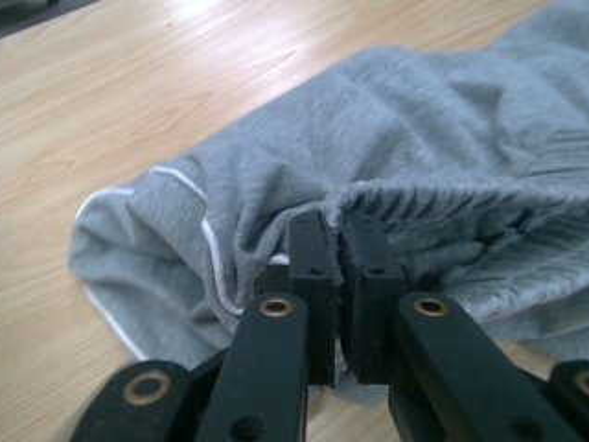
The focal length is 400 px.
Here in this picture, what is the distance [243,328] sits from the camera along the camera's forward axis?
0.07 meters

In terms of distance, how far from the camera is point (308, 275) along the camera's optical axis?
0.258 feet

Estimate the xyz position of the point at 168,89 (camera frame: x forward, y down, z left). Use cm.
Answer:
(27.9, -9.3, 8.9)

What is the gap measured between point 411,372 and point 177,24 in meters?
0.34

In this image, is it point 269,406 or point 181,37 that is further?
point 181,37

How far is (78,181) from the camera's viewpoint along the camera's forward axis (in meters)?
0.23

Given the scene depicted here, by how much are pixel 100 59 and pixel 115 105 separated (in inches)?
2.46

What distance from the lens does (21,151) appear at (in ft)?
0.82

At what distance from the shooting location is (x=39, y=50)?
318 mm

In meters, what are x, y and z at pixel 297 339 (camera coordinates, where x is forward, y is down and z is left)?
(0.063, 0.019, 0.000)

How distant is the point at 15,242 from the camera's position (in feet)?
0.69

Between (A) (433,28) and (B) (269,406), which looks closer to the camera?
(B) (269,406)

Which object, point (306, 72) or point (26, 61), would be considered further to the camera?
point (26, 61)

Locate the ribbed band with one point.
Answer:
(415, 197)

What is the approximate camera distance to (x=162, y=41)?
0.31 meters

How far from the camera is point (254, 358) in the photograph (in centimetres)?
5.9

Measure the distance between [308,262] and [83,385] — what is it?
139 mm

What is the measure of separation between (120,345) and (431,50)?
0.895 feet
